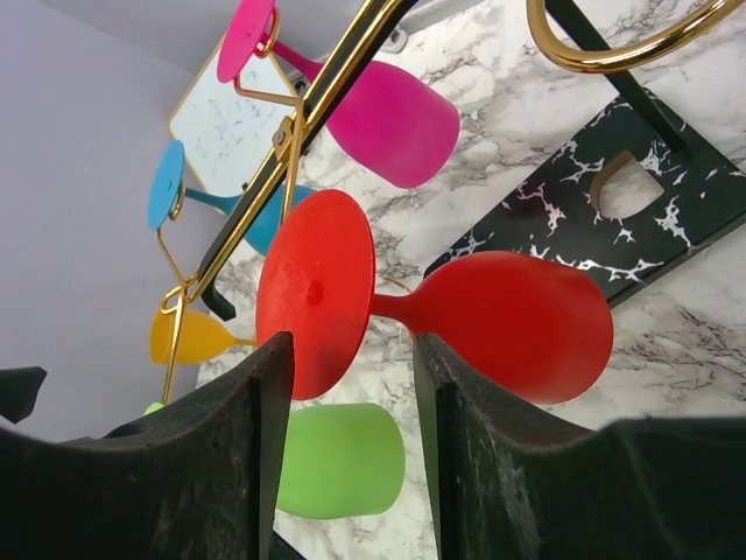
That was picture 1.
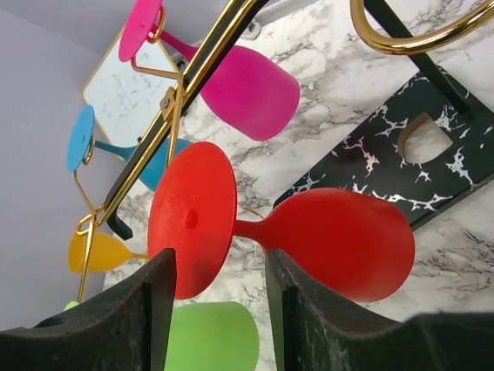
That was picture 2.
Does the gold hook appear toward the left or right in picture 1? right
